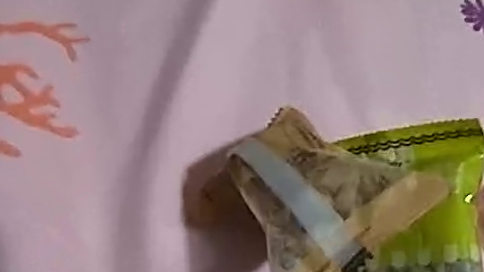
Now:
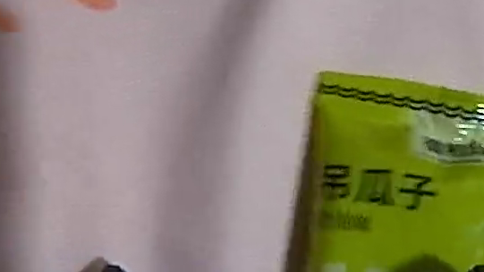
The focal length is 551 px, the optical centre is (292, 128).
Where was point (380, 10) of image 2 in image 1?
[241, 107]
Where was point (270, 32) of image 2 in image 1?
[170, 135]
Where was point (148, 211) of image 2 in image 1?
[108, 250]
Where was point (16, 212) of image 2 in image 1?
[31, 256]
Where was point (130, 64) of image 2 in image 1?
[90, 167]
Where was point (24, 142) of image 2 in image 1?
[32, 217]
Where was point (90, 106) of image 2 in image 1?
[69, 193]
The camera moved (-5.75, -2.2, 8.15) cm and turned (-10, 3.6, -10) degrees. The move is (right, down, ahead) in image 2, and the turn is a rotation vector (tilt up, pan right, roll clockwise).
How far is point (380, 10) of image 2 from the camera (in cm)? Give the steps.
Same point in image 1: (241, 107)
Lens distortion: small
Without the rotation = (241, 107) rotated by (10, -3.6, 10) degrees = (217, -3)
Disparity in x = 217 - 380 = -163 px
Pixels from centre = 217 - 292 = -75 px
Depth = (focal length * move right - pixels from centre * move ahead) / disparity = (551 * (-5.75) - (-75) * 8.15) / (-163) = (-3168.25 - (-611.25)) / (-163) = -2557 / (-163) = 15.7 cm
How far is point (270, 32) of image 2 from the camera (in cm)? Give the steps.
Same point in image 1: (170, 135)
Lens distortion: small
Without the rotation = (170, 135) rotated by (10, -3.6, 10) degrees = (140, 13)
Disparity in x = 140 - 270 = -130 px
Pixels from centre = 140 - 292 = -152 px
Depth = (focal length * move right - pixels from centre * move ahead) / disparity = (551 * (-5.75) - (-152) * 8.15) / (-130) = (-3168.25 - (-1238.8)) / (-130) = -1929.45 / (-130) = 14.8 cm
